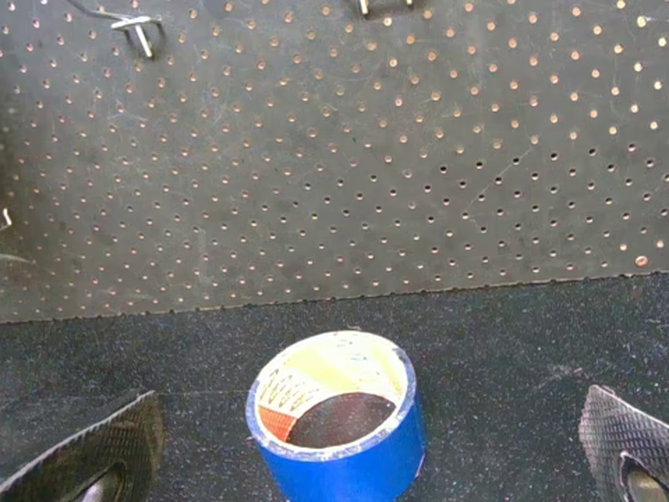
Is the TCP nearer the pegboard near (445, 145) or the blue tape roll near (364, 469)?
blue tape roll
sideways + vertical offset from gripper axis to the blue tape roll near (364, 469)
left 5 mm / down 118 mm
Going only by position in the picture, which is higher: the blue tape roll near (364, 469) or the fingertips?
the fingertips
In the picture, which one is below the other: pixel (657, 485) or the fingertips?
pixel (657, 485)
